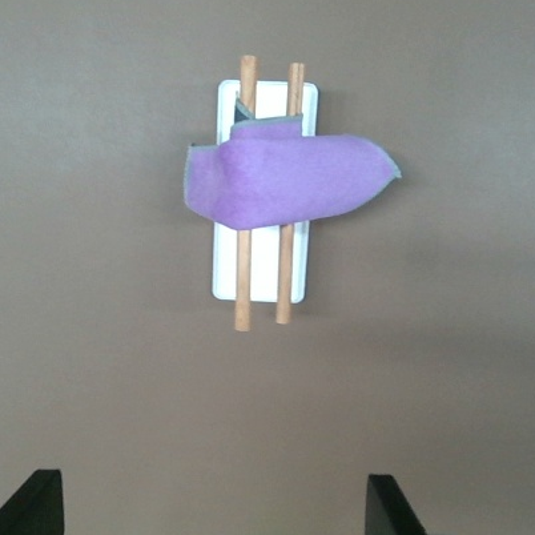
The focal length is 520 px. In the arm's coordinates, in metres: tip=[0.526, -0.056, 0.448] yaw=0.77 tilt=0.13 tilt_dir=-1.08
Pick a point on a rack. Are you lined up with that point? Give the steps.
Rack: pixel (261, 268)
Spot straight below the gripper: (250, 299)
Error right in the image ≈ 0.010 m
Error up in the image ≈ 0.017 m
Image right, in the arm's axes = (cos(yaw), sin(yaw)) = (cos(0.77), sin(0.77)) = (0.718, 0.696)
Image up, in the arm's axes = (-sin(yaw), cos(yaw)) = (-0.696, 0.718)
Move = error right * image right + error up * image up = 0.010 * (0.718, 0.696) + 0.017 * (-0.696, 0.718) = (-0.005, 0.019) m
New position = tip + move = (0.526, -0.056) + (-0.005, 0.019) = (0.521, -0.037) m
Length of the move = sqrt((-0.005)^2 + 0.019^2) = 0.01965 m
Lined up (within 0.02 m)? 0.01965 < 0.02, so yes
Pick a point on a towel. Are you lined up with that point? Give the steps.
Towel: pixel (285, 181)
Spot straight below the gripper: (250, 299)
Error right in the image ≈ 0.033 m
Error up in the image ≈ 0.107 m
Image right, in the arm's axes = (cos(yaw), sin(yaw)) = (cos(0.77), sin(0.77)) = (0.718, 0.696)
Image up, in the arm's axes = (-sin(yaw), cos(yaw)) = (-0.696, 0.718)
Move = error right * image right + error up * image up = 0.033 * (0.718, 0.696) + 0.107 * (-0.696, 0.718) = (-0.051, 0.100) m
New position = tip + move = (0.526, -0.056) + (-0.051, 0.100) = (0.475, 0.044) m
Length of the move = sqrt((-0.051)^2 + 0.100^2) = 0.112 m
Lined up (within 0.02 m)? 0.112 >= 0.02, so no
